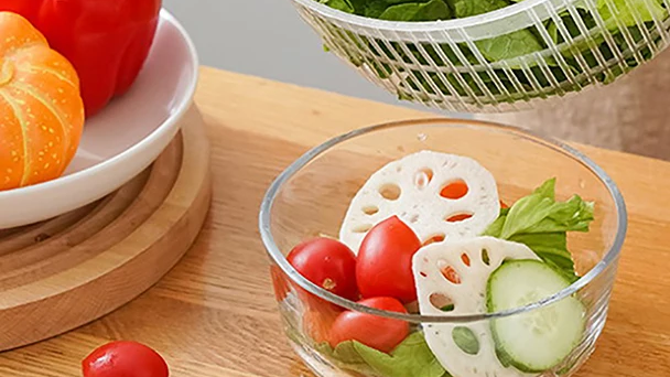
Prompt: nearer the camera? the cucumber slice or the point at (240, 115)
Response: the cucumber slice

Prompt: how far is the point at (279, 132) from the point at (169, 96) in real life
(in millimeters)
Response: 53 mm

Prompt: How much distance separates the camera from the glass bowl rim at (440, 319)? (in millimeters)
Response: 862 mm

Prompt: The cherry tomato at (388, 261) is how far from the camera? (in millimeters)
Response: 902 mm

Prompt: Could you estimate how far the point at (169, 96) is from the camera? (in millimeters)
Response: 1065 mm

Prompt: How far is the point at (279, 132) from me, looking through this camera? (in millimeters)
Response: 1067 mm

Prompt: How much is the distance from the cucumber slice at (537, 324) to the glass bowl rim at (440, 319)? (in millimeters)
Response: 42 mm

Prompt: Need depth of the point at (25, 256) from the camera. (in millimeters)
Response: 959 mm

